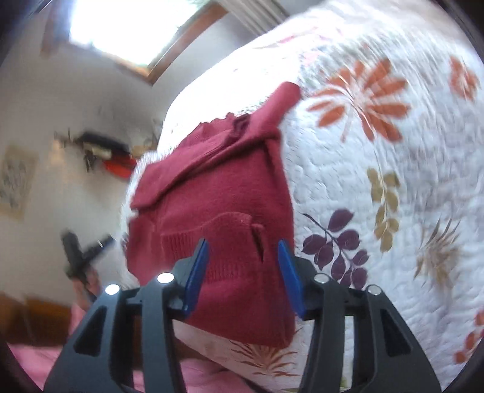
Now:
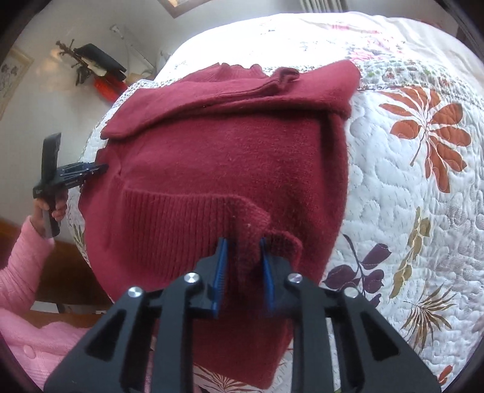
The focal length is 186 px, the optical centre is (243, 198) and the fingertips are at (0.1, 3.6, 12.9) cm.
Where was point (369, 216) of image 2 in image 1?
[318, 194]
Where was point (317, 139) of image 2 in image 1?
[263, 161]
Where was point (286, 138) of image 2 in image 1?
[245, 169]
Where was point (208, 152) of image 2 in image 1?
[206, 195]
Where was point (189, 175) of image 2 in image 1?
[200, 214]
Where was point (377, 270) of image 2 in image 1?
[347, 230]
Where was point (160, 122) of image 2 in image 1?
[173, 186]
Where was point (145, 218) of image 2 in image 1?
[180, 251]
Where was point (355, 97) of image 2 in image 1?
[288, 114]
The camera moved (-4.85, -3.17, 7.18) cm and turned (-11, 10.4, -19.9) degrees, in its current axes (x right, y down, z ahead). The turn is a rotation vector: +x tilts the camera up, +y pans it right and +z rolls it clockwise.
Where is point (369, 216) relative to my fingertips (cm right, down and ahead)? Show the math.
Match in image 1: (318, 194)
Lens distortion: too large to triangulate
Estimated depth ≈ 11.5 cm
Right of the camera ≈ 9.5 cm
Down from the camera ≈ 1.3 cm
From the fingertips = (right, down, depth) - fingertips = (9.5, 1.3, 11.5) - (0.1, 3.6, 12.9) = (9.4, -2.3, -1.4) cm
Between the fingers? no
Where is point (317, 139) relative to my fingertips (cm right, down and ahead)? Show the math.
Match in image 1: (263, 161)
Lens distortion: too large to triangulate
Estimated depth ≈ 12.0 cm
Right of the camera ≈ 5.2 cm
Down from the camera ≈ -4.2 cm
From the fingertips = (right, down, depth) - fingertips = (5.2, -4.2, 12.0) - (0.1, 3.6, 12.9) = (5.1, -7.8, -0.9) cm
Between the fingers? no
